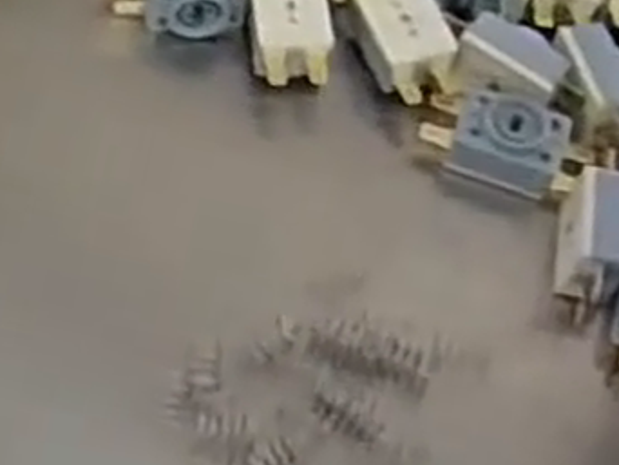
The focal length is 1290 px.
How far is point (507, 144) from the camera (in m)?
0.439
